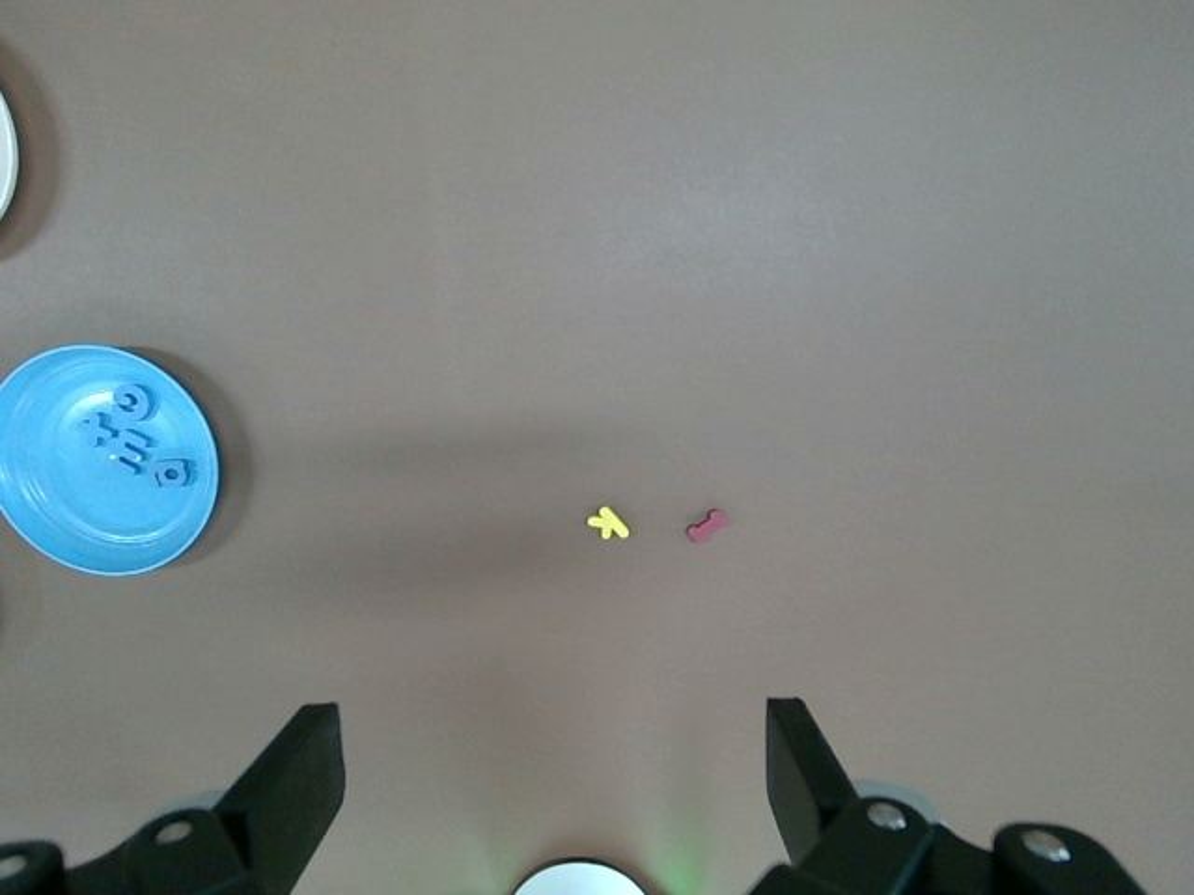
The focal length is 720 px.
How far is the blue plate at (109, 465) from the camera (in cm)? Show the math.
Physical size ≈ 19.7 cm
Edges: (109, 347), (109, 575)
Size in the image = 575 − 347 = 228 px
Distance from the camera = focal length × physical size ÷ size in the image = 720 × 19.7 ÷ 228 = 62.2 cm
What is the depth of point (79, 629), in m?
0.658
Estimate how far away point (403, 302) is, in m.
0.599
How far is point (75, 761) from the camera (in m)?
0.684
